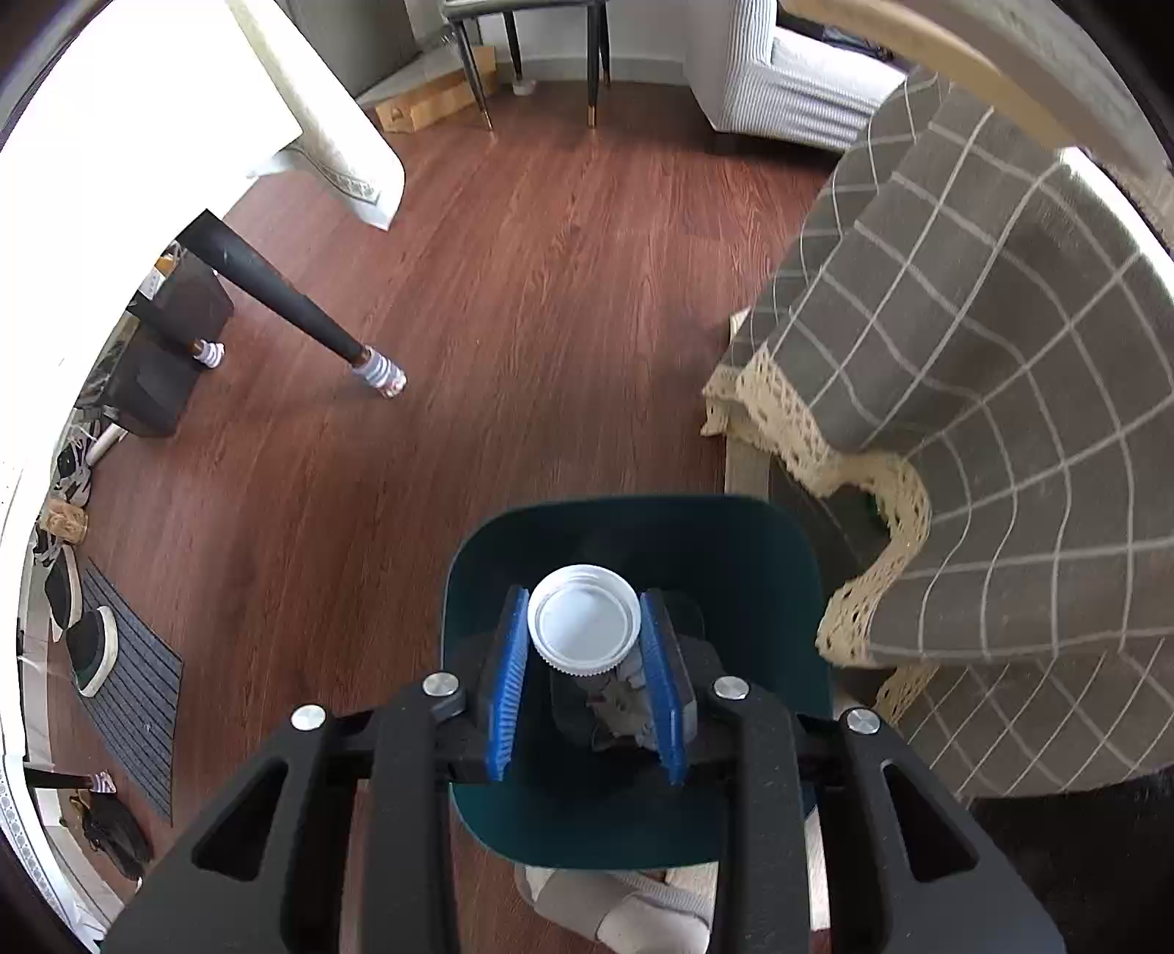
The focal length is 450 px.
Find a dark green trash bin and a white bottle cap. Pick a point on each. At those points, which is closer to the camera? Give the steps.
Dark green trash bin: pixel (764, 558), depth: about 29.8 cm
White bottle cap: pixel (585, 621), depth: about 12.2 cm
Depths: 12.2 < 29.8
Closer to the camera: white bottle cap
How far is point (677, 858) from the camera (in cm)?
18.9
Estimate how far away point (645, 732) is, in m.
0.41
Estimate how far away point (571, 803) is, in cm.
30.1
